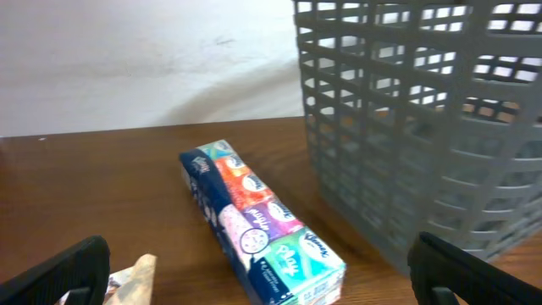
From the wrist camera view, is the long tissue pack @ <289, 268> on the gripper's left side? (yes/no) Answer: No
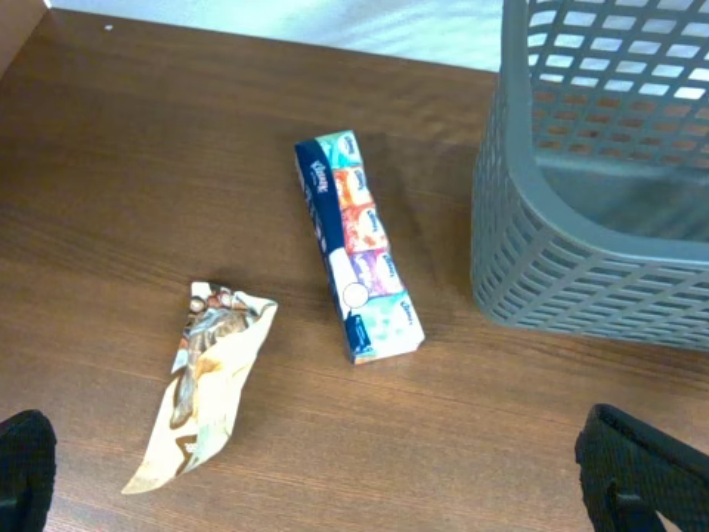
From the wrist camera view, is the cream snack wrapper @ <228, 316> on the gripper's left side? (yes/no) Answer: Yes
